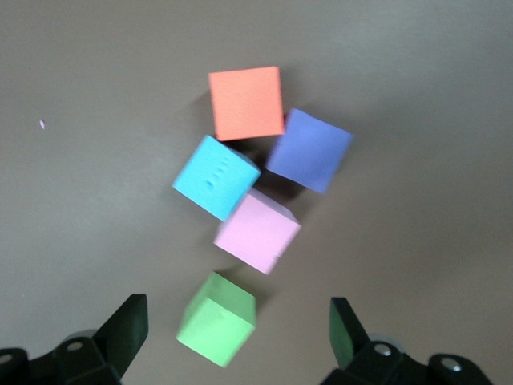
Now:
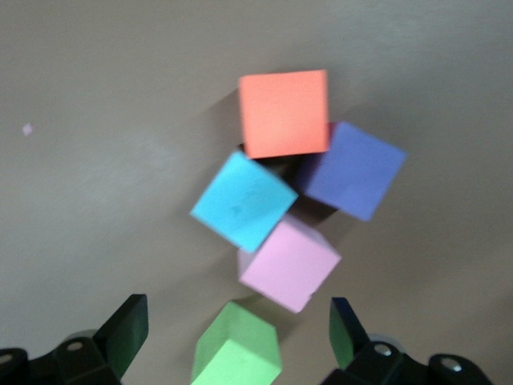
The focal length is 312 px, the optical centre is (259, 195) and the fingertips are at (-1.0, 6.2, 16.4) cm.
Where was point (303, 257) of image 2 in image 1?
[267, 225]
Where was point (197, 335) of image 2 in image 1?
[185, 301]
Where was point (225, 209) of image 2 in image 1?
[200, 183]
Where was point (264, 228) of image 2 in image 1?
[233, 200]
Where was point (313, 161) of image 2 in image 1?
[275, 144]
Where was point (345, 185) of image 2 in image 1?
[300, 162]
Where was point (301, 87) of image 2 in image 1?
[259, 81]
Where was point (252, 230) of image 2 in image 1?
[223, 201]
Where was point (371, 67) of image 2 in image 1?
[327, 65]
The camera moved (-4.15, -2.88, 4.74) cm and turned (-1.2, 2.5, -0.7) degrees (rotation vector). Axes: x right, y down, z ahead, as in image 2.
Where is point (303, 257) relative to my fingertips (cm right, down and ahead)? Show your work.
Same point in image 1: (267, 225)
Lens distortion: small
With the camera's turn undone = (267, 225) rotated by (1.2, -2.5, 0.7) degrees = (253, 218)
Parallax in x = 253 - 303 = -50 px
Pixels from centre = 253 - 259 = -6 px
Depth = (focal length * move right - pixels from centre * move ahead) / parallax = (312 * (-4.15) - (-6) * 4.74) / (-50) = (-1294.8 - (-28.44)) / (-50) = -1266.36 / (-50) = 25.3 cm
Right of the camera = (x - centre x) * depth / focal length = (303 - 259) * 25.3 / 312 = 3.6 cm
Down from the camera = (y - centre y) * depth / focal length = (257 - 195) * 25.3 / 312 = 5.0 cm
Offset = (right, down, depth) - fingertips = (3.6, 5.0, 25.3) - (-1.0, 6.2, 16.4) = (4.6, -1.2, 8.9) cm
Between the fingers? no
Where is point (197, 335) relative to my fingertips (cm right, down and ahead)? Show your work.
Same point in image 1: (185, 301)
Lens distortion: small
With the camera's turn undone = (185, 301) rotated by (1.2, -2.5, 0.7) degrees = (170, 294)
Parallax in y = 294 - 335 = -41 px
Pixels from centre = 294 - 195 = 99 px
Depth = (focal length * move down - pixels from centre * move ahead) / parallax = (312 * (-2.88) - 99 * 4.74) / (-41) = (-898.56 - 469.26) / (-41) = -1367.82 / (-41) = 33.4 cm
Right of the camera = (x - centre x) * depth / focal length = (197 - 259) * 33.4 / 312 = -6.6 cm
Down from the camera = (y - centre y) * depth / focal length = (335 - 195) * 33.4 / 312 = 15.0 cm
Offset = (right, down, depth) - fingertips = (-6.6, 15.0, 33.4) - (-1.0, 6.2, 16.4) = (-5.6, 8.8, 17.0) cm
Between the fingers? no
